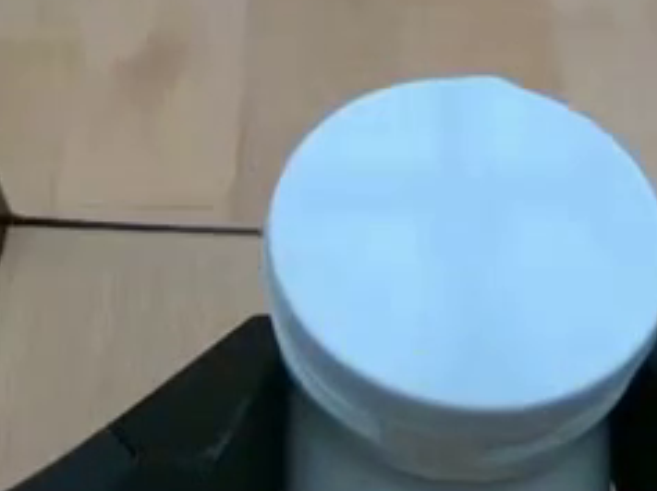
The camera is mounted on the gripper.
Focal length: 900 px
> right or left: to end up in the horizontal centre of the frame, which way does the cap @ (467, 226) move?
left
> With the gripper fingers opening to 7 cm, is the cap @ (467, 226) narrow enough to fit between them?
yes
